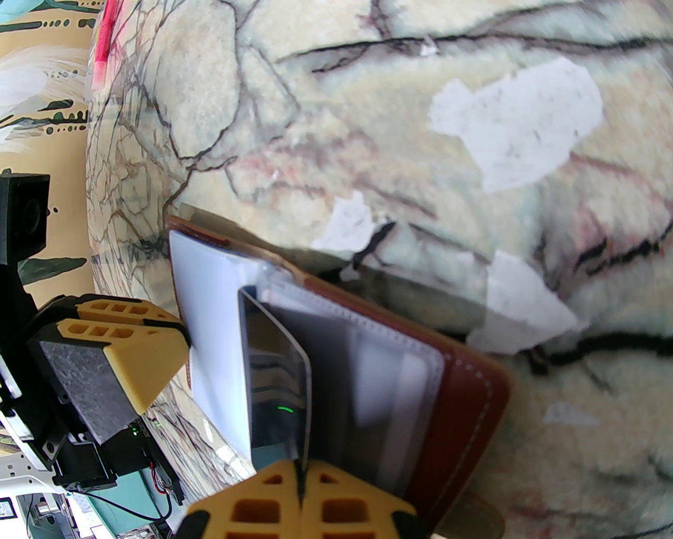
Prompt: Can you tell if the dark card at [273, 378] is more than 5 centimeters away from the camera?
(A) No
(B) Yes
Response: (B) Yes

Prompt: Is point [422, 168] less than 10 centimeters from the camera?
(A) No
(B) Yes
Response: (B) Yes

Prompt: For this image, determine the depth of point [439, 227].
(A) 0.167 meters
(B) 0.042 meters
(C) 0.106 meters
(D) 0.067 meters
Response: (D) 0.067 meters

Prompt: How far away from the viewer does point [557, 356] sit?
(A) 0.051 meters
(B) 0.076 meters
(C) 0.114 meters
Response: (A) 0.051 meters

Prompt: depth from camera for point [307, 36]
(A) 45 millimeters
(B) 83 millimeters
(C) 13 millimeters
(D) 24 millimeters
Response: (B) 83 millimeters

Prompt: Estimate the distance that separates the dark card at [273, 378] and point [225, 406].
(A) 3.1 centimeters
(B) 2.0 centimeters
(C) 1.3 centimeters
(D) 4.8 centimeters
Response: (D) 4.8 centimeters

